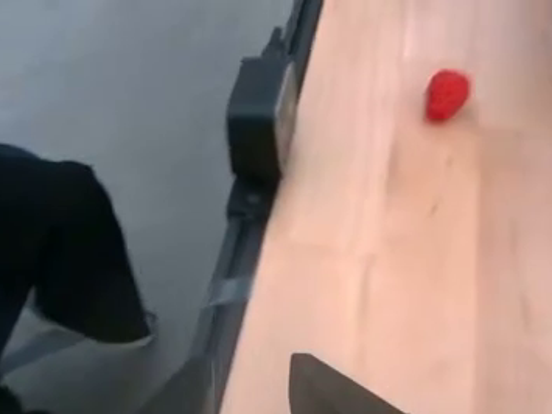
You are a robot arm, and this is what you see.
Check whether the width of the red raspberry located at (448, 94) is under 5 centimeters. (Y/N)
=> Y.
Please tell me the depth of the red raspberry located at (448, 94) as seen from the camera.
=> About 278 millimeters.
